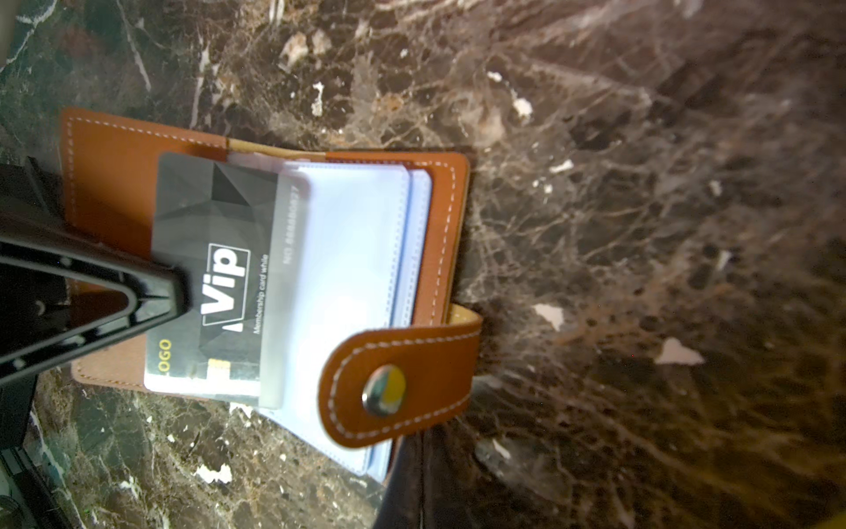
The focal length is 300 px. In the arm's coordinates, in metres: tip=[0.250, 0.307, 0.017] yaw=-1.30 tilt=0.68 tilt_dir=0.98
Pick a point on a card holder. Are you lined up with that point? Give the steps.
Card holder: pixel (113, 147)
Spot straight below the gripper: (423, 437)
Error right in the picture ≈ -0.107 m
Error up in the picture ≈ 0.096 m
Picture right, in the arm's axes = (cos(yaw), sin(yaw)) = (cos(-1.30), sin(-1.30)) = (0.267, -0.964)
Picture up, in the arm's axes = (-sin(yaw), cos(yaw)) = (0.964, 0.267)
Move = error right × picture right + error up × picture up = -0.107 × (0.267, -0.964) + 0.096 × (0.964, 0.267) = (0.064, 0.129) m
Target = tip + move = (0.250, 0.307) + (0.064, 0.129) = (0.314, 0.436) m
Distance to move = √(0.064² + 0.129²) = 0.144 m
Lined up (within 0.02 m)? 0.144 ≥ 0.02, so no
